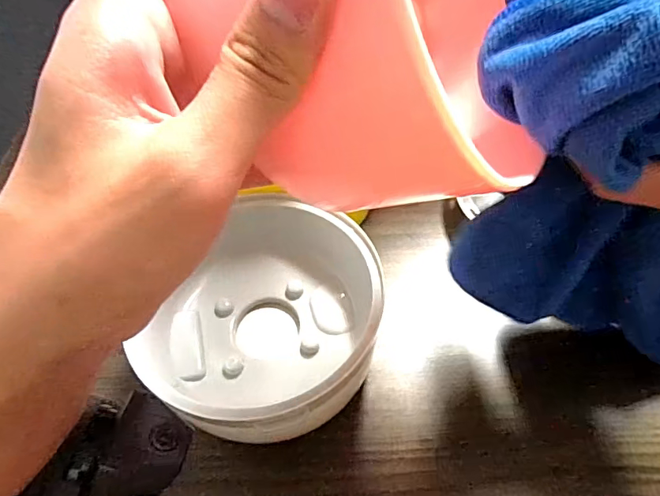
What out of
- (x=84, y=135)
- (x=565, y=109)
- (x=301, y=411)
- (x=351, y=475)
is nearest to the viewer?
(x=84, y=135)

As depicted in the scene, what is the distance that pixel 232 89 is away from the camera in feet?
0.371

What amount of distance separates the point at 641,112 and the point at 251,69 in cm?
14.0

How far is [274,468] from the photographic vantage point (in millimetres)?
319

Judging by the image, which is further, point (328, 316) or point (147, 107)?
point (328, 316)

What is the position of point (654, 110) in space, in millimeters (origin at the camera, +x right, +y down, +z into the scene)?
(115, -48, 167)

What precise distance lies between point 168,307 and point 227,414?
119mm

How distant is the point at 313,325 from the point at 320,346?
1.8 centimetres

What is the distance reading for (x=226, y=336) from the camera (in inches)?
13.81

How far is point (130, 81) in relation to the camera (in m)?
0.121

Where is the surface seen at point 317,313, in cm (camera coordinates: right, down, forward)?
(-0.9, 4.8, 35.1)

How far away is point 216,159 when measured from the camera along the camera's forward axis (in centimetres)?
11.2

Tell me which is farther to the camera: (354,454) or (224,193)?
(354,454)

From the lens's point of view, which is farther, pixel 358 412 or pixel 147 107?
pixel 358 412

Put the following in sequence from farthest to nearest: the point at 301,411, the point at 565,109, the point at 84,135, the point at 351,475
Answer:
the point at 351,475 > the point at 301,411 > the point at 565,109 > the point at 84,135

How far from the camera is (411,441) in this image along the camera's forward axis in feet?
1.077

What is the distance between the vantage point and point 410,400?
34.3cm

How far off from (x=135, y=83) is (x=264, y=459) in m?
0.272

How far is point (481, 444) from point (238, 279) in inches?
8.21

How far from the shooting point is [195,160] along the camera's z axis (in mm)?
108

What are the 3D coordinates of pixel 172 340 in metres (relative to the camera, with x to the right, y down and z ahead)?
(-0.111, 0.066, 0.336)

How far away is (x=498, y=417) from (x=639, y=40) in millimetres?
259

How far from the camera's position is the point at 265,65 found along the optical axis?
0.378 feet
